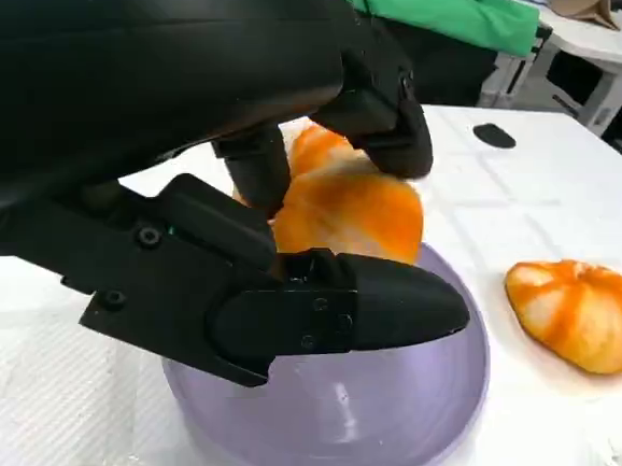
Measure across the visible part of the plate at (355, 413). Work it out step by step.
Actual size ≈ 17.0 cm
Edges: (218, 449), (484, 328)
Size in pixels = sqrt((484 - 218)^2 + (449 - 328)^2) = 292 px
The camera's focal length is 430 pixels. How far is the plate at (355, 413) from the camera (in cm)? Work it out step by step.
Depth = focal length * actual size / size in pixels = 430 * 17.0 / 292 = 25.0 cm
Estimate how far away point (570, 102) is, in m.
1.584
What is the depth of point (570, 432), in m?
0.257
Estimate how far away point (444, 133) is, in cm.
54.1
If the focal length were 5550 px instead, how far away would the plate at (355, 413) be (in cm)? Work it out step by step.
Depth = focal length * actual size / size in pixels = 5550 * 17.0 / 292 = 323.1 cm
